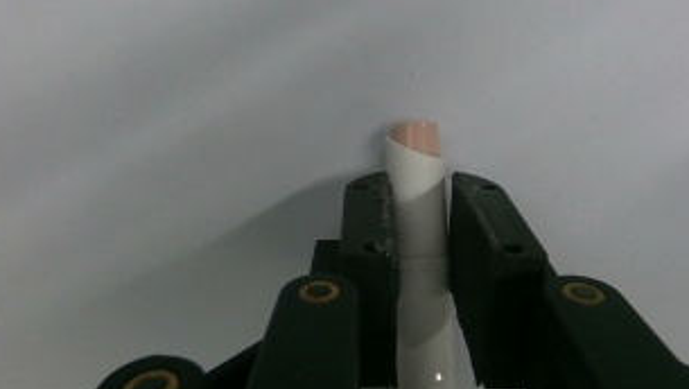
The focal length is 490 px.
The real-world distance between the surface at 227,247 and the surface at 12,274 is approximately 49mm.
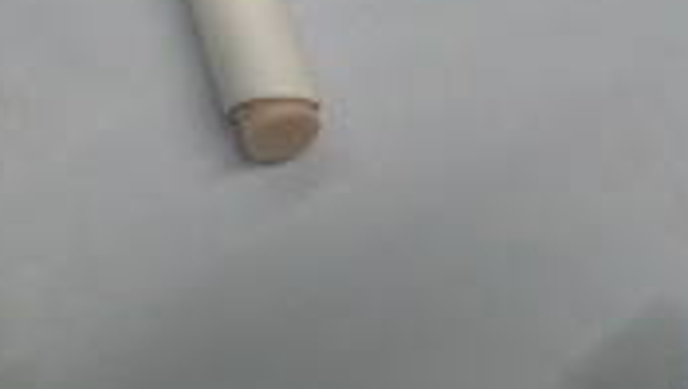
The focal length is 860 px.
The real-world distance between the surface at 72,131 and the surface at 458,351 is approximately 61mm.
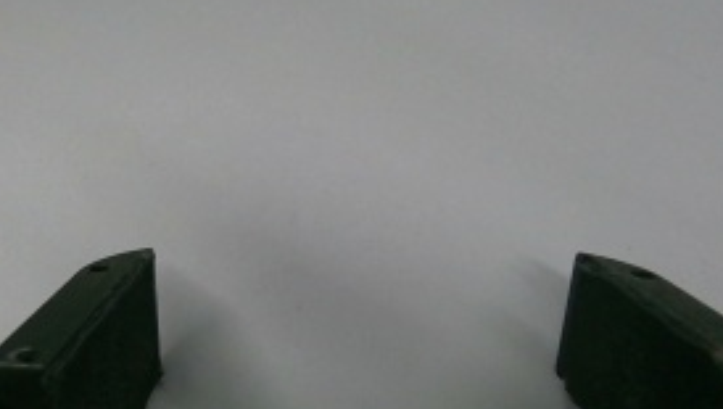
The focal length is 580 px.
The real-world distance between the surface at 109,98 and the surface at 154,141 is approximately 18mm.
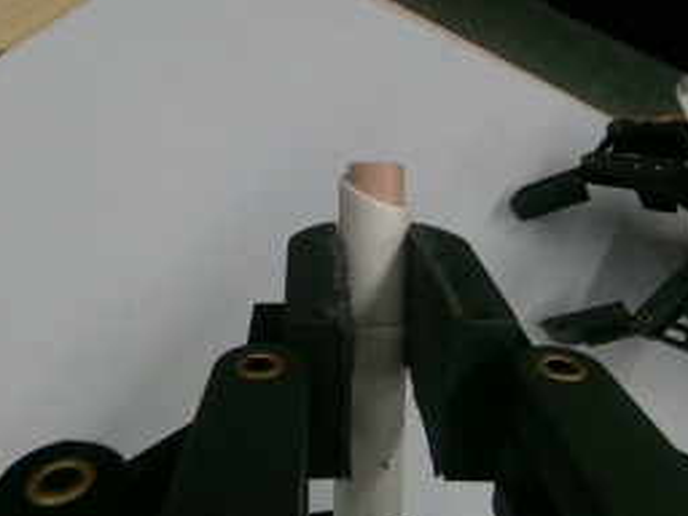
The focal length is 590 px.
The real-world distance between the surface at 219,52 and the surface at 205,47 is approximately 10mm.
